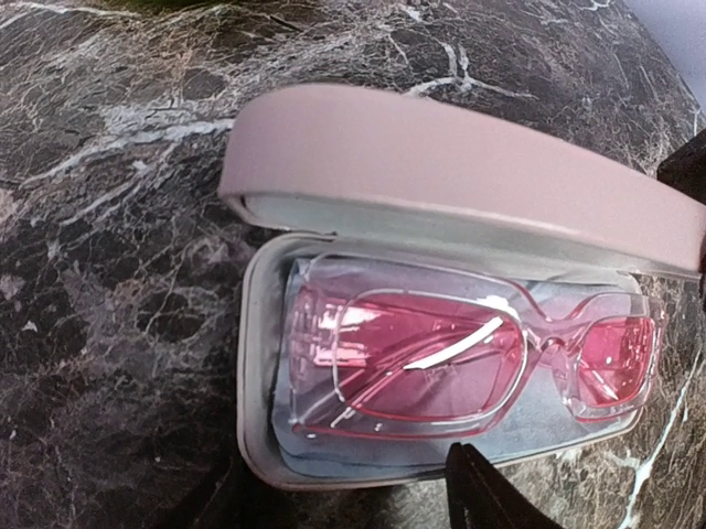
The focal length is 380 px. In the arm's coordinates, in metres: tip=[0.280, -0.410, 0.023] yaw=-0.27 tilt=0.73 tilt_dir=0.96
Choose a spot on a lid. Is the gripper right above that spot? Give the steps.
Lid: pixel (327, 159)
Going straight down, the gripper lands at: (350, 464)
Error right in the picture ≈ -0.019 m
Error up in the picture ≈ 0.056 m
Picture right, in the arm's axes = (cos(yaw), sin(yaw)) = (cos(-0.27), sin(-0.27)) = (0.964, -0.267)
Picture up, in the arm's axes = (-sin(yaw), cos(yaw)) = (0.267, 0.964)
Move = error right × picture right + error up × picture up = -0.019 × (0.964, -0.267) + 0.056 × (0.267, 0.964) = (-0.003, 0.059) m
New position = tip + move = (0.280, -0.410) + (-0.003, 0.059) = (0.277, -0.351) m
Distance to move = √((-0.003)² + 0.059²) = 0.059 m
Lined up (within 0.02 m)? 0.059 ≥ 0.02, so no
